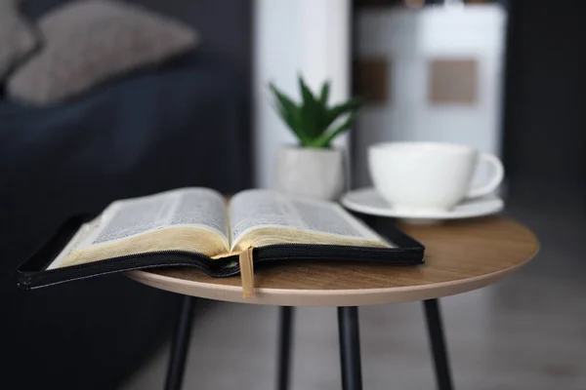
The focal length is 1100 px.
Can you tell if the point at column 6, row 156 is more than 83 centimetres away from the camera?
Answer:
Yes.
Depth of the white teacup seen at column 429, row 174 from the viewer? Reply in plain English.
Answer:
Looks like 101.5 centimetres.
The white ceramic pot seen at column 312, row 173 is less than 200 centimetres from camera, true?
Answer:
Yes.
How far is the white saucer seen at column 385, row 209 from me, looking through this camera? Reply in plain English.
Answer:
Close to 104.8 centimetres.
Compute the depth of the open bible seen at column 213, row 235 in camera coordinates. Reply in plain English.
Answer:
Looks like 85.5 centimetres.
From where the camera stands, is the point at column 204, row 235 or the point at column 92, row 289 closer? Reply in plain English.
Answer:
The point at column 204, row 235, I think.
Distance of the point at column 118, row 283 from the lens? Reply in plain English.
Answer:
Somewhere near 135.2 centimetres.
